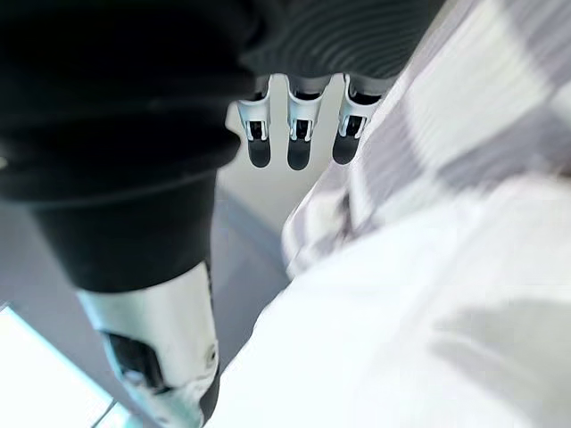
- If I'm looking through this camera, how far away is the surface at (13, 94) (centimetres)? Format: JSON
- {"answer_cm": 3.9}
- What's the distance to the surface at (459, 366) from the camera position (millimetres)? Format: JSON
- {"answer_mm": 129}
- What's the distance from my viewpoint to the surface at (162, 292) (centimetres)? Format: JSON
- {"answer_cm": 6.4}
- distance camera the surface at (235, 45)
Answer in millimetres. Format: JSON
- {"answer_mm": 51}
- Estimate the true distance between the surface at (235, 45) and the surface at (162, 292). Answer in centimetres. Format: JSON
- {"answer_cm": 5.5}
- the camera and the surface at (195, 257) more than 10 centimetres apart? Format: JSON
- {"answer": false}
